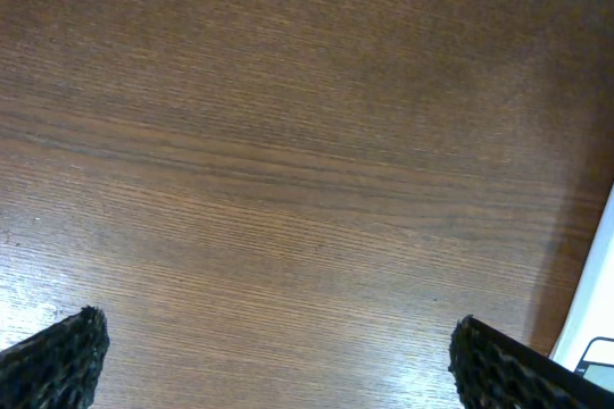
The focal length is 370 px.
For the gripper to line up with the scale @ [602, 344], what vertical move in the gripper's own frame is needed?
Shift 0.094 m down to line up.
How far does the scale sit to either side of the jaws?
That's 0.184 m right.
